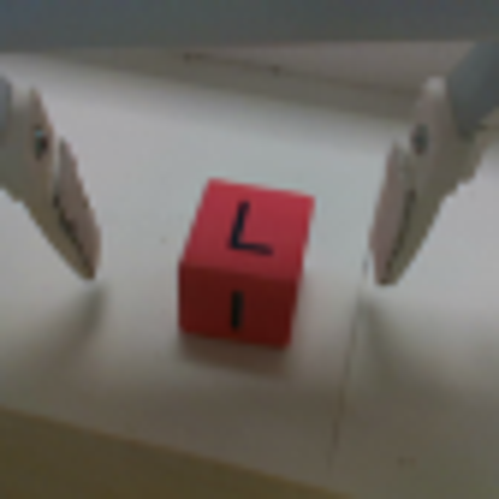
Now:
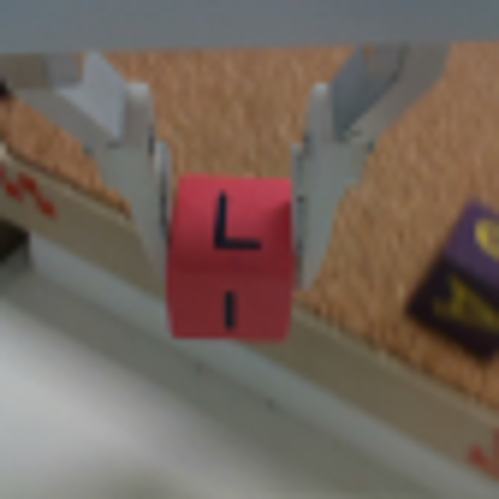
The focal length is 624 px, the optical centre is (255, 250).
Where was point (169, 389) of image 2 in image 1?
[166, 76]
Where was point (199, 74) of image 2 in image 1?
out of view
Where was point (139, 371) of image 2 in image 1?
[130, 68]
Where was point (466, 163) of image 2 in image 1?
out of view
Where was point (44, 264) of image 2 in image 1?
out of view
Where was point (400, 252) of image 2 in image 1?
out of view
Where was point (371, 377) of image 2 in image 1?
out of view
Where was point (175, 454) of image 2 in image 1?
[189, 121]
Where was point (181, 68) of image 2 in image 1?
out of view
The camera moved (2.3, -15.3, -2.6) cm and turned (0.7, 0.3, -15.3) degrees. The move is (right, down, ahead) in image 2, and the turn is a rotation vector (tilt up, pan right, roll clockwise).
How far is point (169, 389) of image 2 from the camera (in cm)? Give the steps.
Match in image 1: (166, 76)
Lens distortion: small
With the camera's turn undone = (166, 76) rotated by (-0.7, -0.3, 15.3) degrees = (211, 66)
Disparity in y = 66 - 389 = -323 px
Pixels from centre = 66 - 250 = -184 px
Depth = (focal length × move down - pixels from centre × move ahead) / disparity = (624 × (-15.3) - (-184) × (-2.6)) / (-323) = (-9547.2 - 478.4) / (-323) = -10025.6 / (-323) = 31.0 cm
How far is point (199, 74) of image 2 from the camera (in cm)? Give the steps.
Match in image 1: out of view, so can't triangulate
Depth by eye ≈ 29.3 cm
